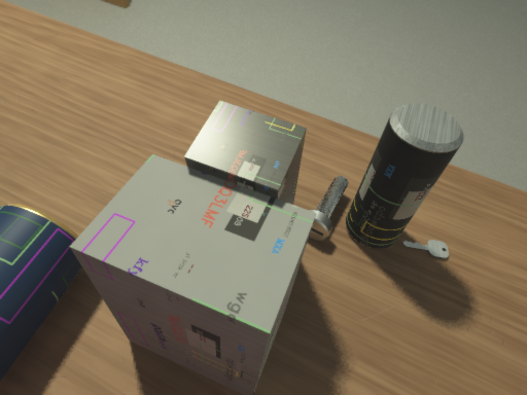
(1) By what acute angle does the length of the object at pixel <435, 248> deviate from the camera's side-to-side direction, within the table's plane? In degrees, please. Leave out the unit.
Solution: 9
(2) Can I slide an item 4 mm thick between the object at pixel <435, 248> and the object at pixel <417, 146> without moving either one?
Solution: yes
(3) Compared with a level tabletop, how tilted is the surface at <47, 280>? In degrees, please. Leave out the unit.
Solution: 71
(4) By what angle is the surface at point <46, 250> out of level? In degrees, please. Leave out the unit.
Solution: 49
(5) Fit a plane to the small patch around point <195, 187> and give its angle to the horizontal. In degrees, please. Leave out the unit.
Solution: 0
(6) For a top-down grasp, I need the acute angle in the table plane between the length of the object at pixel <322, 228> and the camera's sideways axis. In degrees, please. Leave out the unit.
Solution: 61
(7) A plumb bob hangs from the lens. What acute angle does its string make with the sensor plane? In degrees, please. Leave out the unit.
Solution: 50
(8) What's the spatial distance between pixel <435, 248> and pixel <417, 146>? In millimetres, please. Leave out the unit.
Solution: 146
